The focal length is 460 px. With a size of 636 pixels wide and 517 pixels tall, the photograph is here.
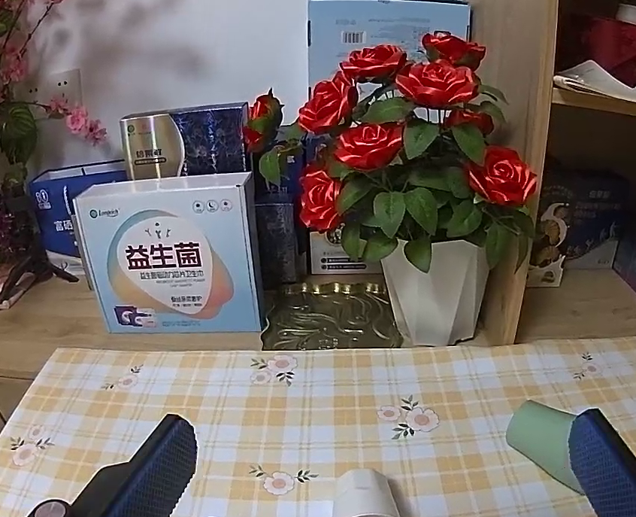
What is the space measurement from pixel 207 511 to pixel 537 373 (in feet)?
1.416

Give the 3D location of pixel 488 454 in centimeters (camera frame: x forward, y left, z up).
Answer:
(43.0, -17.4, -20.5)

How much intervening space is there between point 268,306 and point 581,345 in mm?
501

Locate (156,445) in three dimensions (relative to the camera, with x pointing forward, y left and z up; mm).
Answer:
(94, 37, -41)

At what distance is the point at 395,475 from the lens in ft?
1.374

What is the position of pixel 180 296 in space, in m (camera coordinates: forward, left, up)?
(0.685, 0.212, -0.055)

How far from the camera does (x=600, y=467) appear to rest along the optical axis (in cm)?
8.0

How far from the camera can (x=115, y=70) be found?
816 millimetres

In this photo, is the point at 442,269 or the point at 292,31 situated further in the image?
the point at 292,31

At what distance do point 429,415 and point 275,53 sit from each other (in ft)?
2.179

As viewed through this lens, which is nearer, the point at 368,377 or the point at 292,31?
the point at 368,377

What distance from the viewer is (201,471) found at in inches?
17.02

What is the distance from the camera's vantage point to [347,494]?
1.136 ft

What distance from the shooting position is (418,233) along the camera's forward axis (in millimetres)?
515

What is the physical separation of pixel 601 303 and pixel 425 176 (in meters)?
0.508

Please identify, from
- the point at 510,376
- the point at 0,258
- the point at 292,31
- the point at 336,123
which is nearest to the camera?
the point at 336,123

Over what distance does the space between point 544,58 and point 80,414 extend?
2.266 ft

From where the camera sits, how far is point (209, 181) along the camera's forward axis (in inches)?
25.05

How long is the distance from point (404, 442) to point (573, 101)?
1.400ft

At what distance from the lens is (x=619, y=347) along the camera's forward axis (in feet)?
1.875

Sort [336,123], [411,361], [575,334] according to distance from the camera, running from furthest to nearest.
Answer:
[575,334] → [411,361] → [336,123]

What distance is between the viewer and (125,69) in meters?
0.815

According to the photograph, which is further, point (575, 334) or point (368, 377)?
point (575, 334)
